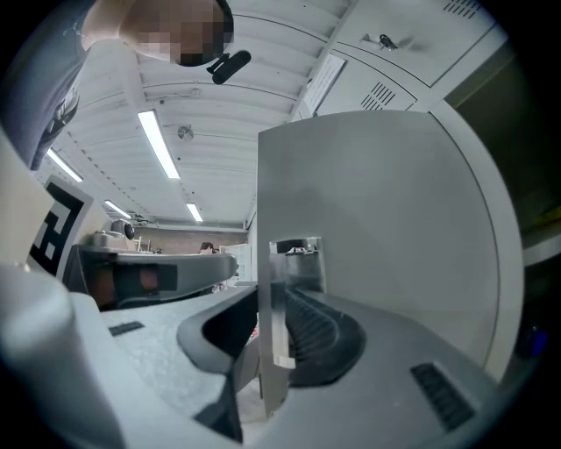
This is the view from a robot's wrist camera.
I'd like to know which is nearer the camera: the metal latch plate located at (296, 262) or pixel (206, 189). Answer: the metal latch plate located at (296, 262)
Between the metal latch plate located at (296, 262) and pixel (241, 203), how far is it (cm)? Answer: around 351.3 cm
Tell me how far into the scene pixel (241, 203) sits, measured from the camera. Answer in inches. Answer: around 135.8 in
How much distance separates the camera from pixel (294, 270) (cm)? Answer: around 10.7 cm
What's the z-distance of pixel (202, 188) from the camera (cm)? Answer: around 264.5 cm
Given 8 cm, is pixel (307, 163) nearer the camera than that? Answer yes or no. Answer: no
